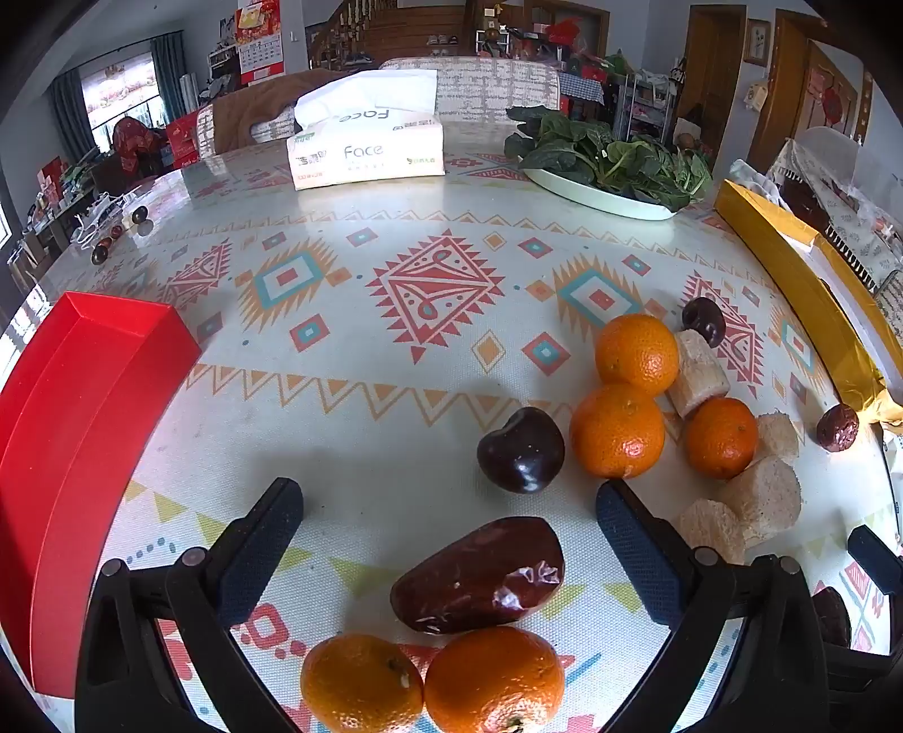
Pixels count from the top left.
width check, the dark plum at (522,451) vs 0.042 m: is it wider no
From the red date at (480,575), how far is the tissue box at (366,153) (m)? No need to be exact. 0.31 m
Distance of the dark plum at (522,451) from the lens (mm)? 100 mm
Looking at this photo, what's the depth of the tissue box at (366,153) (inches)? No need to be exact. 10 in
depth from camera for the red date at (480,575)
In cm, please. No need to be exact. 7 cm
